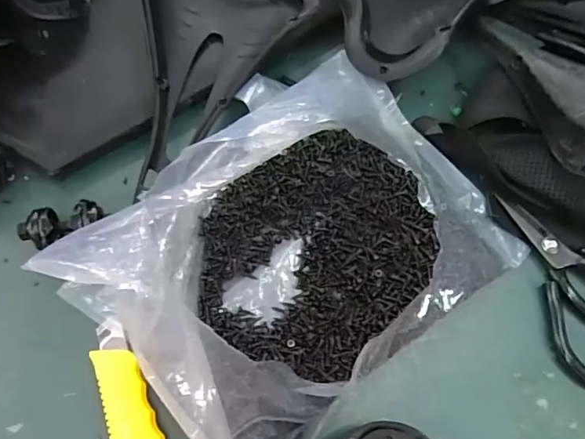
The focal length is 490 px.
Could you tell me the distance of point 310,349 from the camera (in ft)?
1.111

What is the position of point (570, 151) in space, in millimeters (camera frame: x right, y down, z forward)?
(204, -48, 381)

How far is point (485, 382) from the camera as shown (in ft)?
1.178

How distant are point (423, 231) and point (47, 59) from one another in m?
0.343

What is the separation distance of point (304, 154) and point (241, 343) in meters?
0.150

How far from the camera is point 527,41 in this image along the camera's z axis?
1.416ft

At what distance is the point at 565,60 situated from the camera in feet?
1.304

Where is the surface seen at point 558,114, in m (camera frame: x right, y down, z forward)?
(0.198, -0.076, 0.388)

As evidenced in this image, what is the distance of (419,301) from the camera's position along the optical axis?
355 mm

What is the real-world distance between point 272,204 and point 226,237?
0.042m

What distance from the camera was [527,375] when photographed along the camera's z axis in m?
0.360

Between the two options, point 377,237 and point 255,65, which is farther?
point 255,65

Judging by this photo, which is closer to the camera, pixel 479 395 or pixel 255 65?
pixel 479 395

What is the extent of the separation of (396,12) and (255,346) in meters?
0.301

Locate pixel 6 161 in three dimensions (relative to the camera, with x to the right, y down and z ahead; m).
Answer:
(-0.232, -0.045, 0.396)

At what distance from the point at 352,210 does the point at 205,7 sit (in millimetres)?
225

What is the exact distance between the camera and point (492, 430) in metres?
0.347

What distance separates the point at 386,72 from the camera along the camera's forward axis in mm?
409

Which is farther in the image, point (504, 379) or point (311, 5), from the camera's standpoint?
point (311, 5)

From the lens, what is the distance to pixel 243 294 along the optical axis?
34.9cm

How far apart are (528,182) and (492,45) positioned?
4.91 inches
